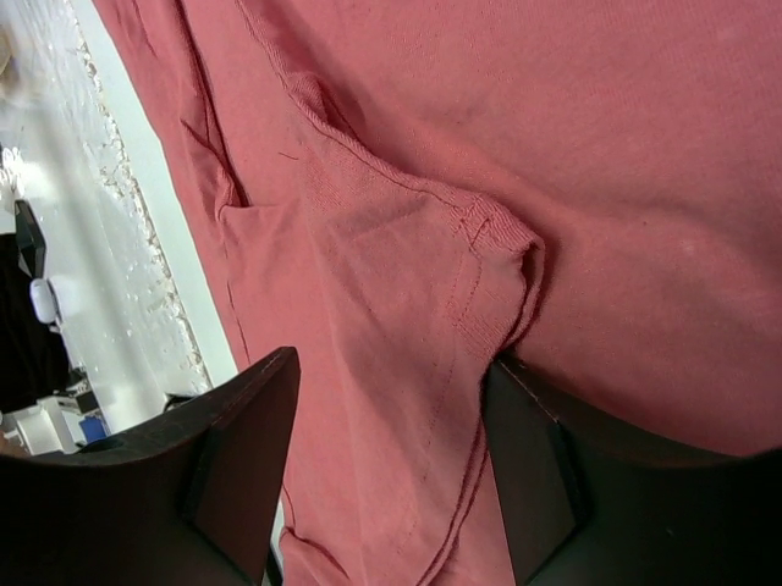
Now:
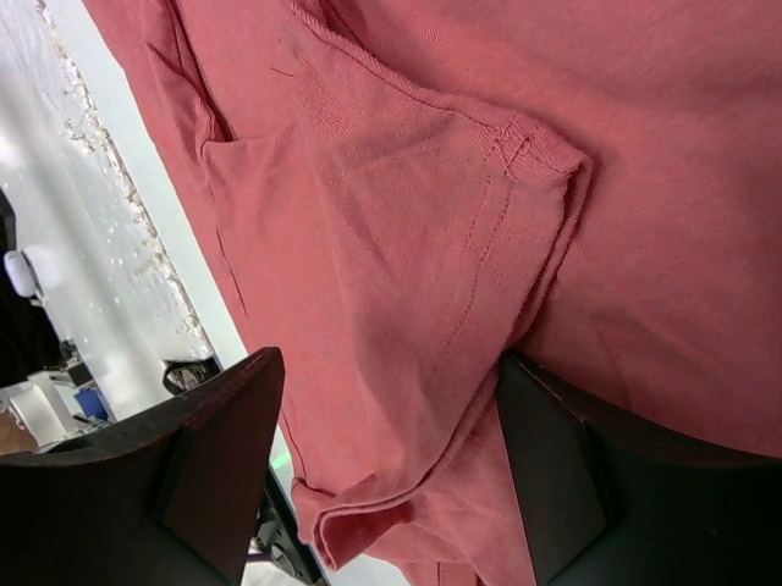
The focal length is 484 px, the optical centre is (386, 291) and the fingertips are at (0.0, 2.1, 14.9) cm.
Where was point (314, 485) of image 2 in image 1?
[302, 535]
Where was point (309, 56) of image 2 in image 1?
[311, 144]
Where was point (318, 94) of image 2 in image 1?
[317, 175]
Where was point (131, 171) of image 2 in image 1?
[153, 217]
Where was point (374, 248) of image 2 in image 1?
[367, 310]
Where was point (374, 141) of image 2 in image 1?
[362, 216]
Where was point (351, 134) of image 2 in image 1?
[343, 210]
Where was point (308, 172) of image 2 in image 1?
[309, 241]
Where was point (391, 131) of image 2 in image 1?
[376, 208]
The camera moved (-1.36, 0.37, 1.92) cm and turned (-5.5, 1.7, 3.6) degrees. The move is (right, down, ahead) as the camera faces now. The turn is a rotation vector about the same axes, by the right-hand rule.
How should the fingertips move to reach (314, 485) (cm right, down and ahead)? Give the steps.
Match in image 1: (302, 535)
Lens distortion: small
Corrected for the turn = (302, 535) rotated by (5.5, -1.7, -3.6) degrees = (305, 485)
Shift in x = 305 - 314 = -9 px, too small to triangulate
Depth by eye ~ 26.6 cm
Right of the camera = (x - centre x) * depth / focal length = (314 - 386) * 26.6 / 484 = -4.0 cm
Down from the camera = (y - centre y) * depth / focal length = (485 - 291) * 26.6 / 484 = 10.7 cm
Offset = (right, down, depth) - fingertips = (-4.0, 10.7, 26.6) - (0.0, 2.1, 14.9) = (-4.0, 8.6, 11.7) cm
Between the fingers? no
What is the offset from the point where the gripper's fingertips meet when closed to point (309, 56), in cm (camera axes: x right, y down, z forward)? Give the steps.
Match in image 1: (311, 144)
Lens distortion: small
Corrected for the turn = (311, 144) rotated by (5.5, -1.7, -3.6) degrees = (282, 96)
Shift in y = 96 - 56 = 40 px
Pixels from centre = 96 - 291 = -195 px
Depth = (focal length * move down - pixels from centre * move ahead) / shift = (484 * 0.37 - (-195) * 1.92) / 40 = (179.08 - (-374.4)) / 40 = 553.48 / 40 = 13.8 cm
Right of the camera = (x - centre x) * depth / focal length = (309 - 386) * 13.8 / 484 = -2.2 cm
Down from the camera = (y - centre y) * depth / focal length = (56 - 291) * 13.8 / 484 = -6.7 cm
Offset = (right, down, depth) - fingertips = (-2.2, -6.7, 13.8) - (0.0, 2.1, 14.9) = (-2.2, -8.8, -1.1) cm
Between the fingers? no
